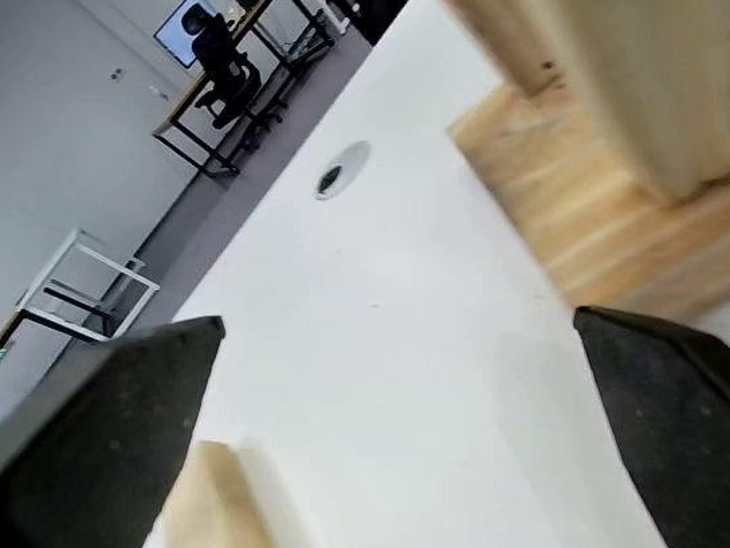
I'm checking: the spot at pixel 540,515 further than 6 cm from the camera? yes
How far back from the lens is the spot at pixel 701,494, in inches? The spot at pixel 701,494 is at a depth of 2.3 in.
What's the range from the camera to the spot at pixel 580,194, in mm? The camera is separated from the spot at pixel 580,194 by 145 mm.
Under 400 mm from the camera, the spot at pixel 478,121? yes
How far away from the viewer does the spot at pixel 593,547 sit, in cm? The spot at pixel 593,547 lies at roughly 10.6 cm from the camera.
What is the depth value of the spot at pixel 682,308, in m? The distance between the lens and the spot at pixel 682,308 is 0.118 m.
